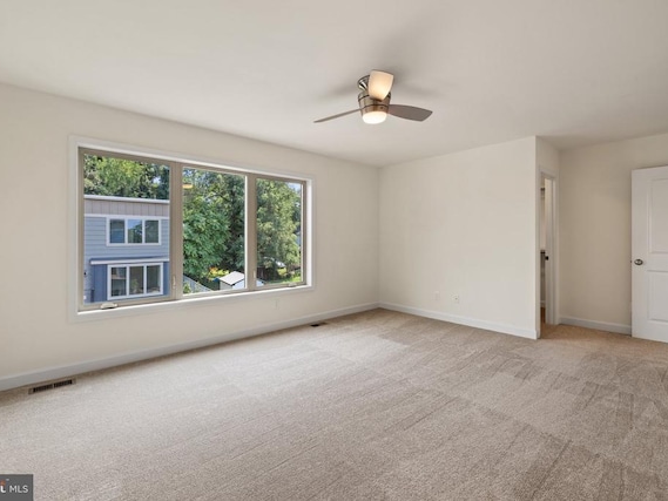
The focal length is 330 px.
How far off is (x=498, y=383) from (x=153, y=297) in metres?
3.58

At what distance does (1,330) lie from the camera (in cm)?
268

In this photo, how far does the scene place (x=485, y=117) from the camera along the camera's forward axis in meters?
3.48

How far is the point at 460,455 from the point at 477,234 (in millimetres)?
3361

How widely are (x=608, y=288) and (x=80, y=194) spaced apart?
254 inches

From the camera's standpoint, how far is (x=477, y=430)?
7.23 feet

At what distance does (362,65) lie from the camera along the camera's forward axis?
2.40 m

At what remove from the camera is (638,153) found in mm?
4253

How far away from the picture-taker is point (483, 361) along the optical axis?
3.41 meters

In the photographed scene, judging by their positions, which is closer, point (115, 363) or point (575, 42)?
point (575, 42)

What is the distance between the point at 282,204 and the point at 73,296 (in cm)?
268

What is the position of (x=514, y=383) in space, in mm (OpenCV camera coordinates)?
(1591, 1170, 2918)

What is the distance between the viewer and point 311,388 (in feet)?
9.16

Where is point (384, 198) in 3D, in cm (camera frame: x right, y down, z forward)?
(90, -93, 590)

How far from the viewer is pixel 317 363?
337 cm

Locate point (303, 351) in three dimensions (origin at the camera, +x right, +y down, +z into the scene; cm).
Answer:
(-35, 114, 370)

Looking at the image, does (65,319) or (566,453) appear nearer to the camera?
(566,453)

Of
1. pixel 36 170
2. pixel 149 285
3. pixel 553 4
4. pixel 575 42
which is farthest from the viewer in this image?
pixel 149 285

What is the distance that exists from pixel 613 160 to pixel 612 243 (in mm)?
1110

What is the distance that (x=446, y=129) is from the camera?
3854 millimetres

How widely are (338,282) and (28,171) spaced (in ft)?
12.9

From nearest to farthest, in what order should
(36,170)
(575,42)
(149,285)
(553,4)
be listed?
(553,4) → (575,42) → (36,170) → (149,285)

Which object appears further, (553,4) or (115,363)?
(115,363)
